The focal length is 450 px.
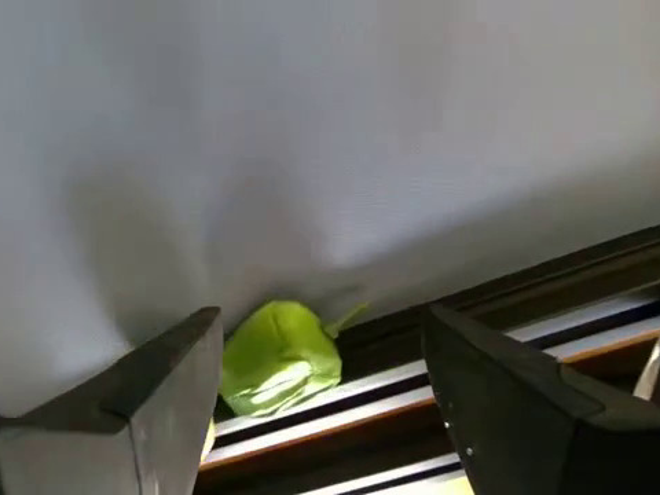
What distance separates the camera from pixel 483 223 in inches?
5.70

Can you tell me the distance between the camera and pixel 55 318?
150mm

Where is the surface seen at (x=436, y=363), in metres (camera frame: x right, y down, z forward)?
(0.025, 0.028, 0.110)

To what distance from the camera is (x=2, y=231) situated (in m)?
0.128

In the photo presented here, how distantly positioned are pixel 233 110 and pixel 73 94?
40 millimetres

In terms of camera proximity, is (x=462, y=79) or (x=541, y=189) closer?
(x=462, y=79)

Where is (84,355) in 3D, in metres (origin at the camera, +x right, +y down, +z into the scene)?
(-0.094, 0.041, 0.162)

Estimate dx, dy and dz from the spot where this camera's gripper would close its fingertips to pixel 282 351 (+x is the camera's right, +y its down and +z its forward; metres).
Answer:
(-0.015, 0.013, 0.025)

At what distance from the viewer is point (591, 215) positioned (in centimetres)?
14.7

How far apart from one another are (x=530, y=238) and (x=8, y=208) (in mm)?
162

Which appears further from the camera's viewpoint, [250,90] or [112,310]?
[112,310]

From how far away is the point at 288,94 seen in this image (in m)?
0.116

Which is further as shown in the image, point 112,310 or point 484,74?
point 112,310

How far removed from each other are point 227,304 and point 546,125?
11.2 cm

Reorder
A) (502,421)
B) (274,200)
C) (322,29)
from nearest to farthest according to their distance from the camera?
(502,421), (322,29), (274,200)

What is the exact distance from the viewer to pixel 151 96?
11.0 cm

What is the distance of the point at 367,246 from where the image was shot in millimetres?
145

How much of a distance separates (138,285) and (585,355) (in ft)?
0.492

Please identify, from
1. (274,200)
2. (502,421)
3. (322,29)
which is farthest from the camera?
(274,200)

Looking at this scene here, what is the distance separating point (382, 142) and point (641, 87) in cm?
6.9

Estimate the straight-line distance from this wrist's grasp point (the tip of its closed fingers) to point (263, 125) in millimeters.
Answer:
56

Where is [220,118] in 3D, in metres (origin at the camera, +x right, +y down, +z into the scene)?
(-0.029, -0.034, 0.116)

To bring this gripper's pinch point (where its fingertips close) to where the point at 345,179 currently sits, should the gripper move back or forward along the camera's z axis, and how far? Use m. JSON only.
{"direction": "forward", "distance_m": 0.022}

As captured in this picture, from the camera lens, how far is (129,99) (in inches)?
4.32

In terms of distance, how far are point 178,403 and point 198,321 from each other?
2.2 cm

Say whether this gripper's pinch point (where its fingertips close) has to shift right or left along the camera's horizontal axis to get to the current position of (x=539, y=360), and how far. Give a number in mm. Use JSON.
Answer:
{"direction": "right", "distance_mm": 34}

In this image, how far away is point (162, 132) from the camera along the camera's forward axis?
0.116 meters
